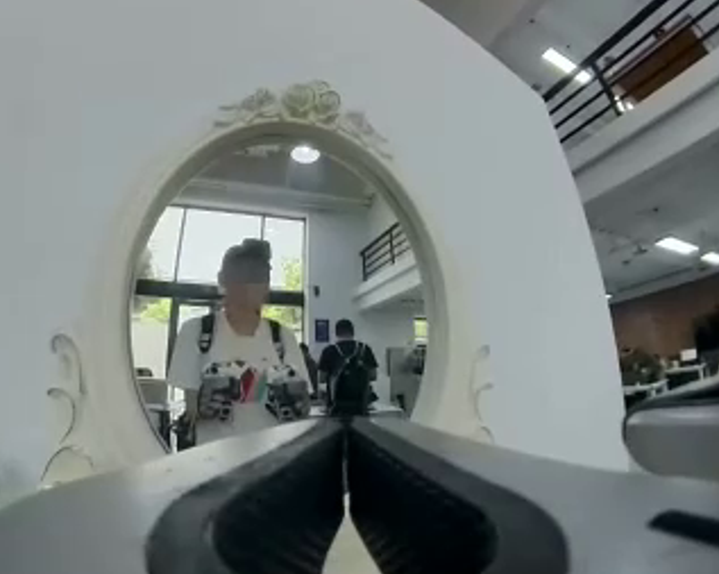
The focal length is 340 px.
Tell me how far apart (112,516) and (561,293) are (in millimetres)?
863

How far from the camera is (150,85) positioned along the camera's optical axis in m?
0.445

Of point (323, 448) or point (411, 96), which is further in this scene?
point (411, 96)

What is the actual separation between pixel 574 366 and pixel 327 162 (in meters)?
0.680

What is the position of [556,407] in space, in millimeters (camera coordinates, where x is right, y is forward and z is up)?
(392, 625, -245)

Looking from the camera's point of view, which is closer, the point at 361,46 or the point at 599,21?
the point at 361,46

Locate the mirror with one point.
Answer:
(282, 277)

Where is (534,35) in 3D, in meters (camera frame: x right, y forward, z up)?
(2.606, 3.891, 3.579)

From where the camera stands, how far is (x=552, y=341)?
67.2cm

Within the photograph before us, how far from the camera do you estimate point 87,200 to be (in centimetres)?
37.5

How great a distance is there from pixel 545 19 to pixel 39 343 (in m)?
5.878

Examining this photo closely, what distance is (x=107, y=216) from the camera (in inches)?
14.72

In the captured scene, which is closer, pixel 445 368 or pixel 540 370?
pixel 445 368

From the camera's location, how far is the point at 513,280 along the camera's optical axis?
2.139ft

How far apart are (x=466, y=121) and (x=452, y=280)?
17.61 inches

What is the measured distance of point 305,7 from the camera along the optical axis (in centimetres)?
64.3

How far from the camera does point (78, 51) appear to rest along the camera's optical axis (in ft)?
1.326

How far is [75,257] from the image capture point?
355mm
